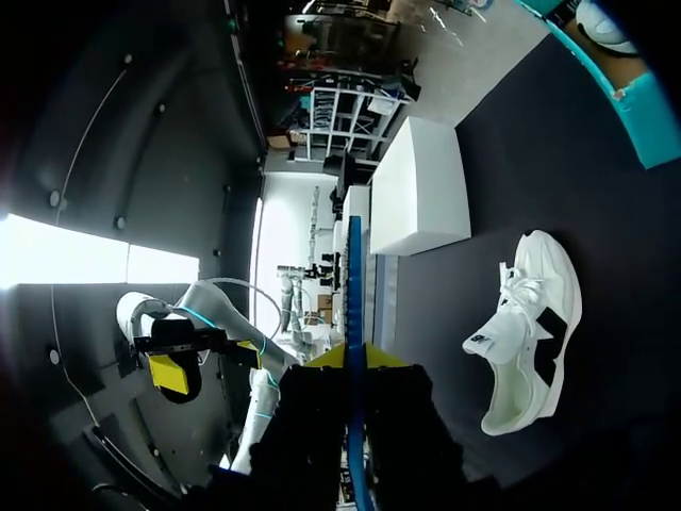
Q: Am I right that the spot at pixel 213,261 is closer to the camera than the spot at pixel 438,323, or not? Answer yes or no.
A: no
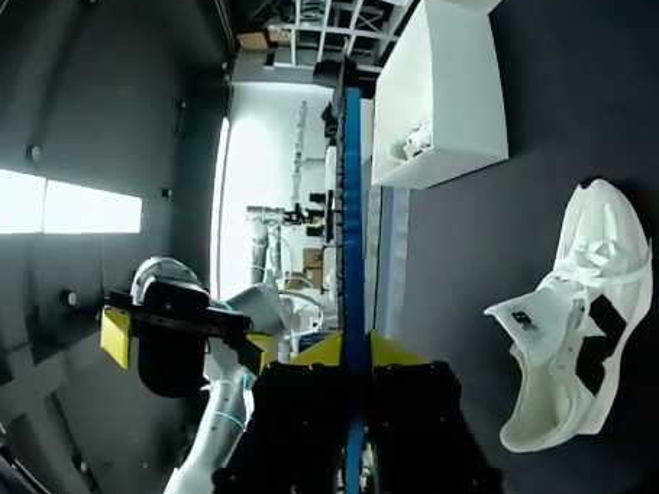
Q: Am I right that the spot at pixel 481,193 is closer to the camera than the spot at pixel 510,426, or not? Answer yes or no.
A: no
